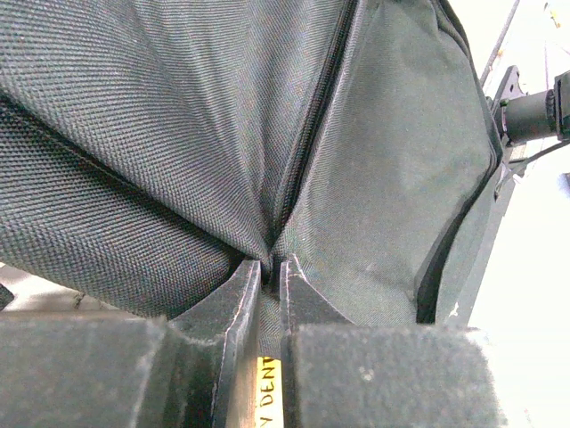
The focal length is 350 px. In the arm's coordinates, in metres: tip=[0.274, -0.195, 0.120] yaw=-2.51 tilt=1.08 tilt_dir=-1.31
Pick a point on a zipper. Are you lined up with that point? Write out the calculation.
Zipper: at (327, 79)
Spot straight below the gripper: (272, 262)
Gap right in the picture ≈ 0.041 m
Gap up in the picture ≈ 0.096 m
Picture right, in the arm's axes = (cos(yaw), sin(yaw)) = (cos(-2.51), sin(-2.51)) = (-0.807, -0.590)
Picture up, in the arm's axes = (-sin(yaw), cos(yaw)) = (0.590, -0.807)
Move = gap right × picture right + gap up × picture up = 0.041 × (-0.807, -0.590) + 0.096 × (0.590, -0.807) = (0.024, -0.102) m
Target = tip + move = (0.274, -0.195) + (0.024, -0.102) = (0.298, -0.297) m
Distance to move = √(0.024² + (-0.102)²) = 0.105 m
Lined up (within 0.02 m)? 0.105 ≥ 0.02, so no
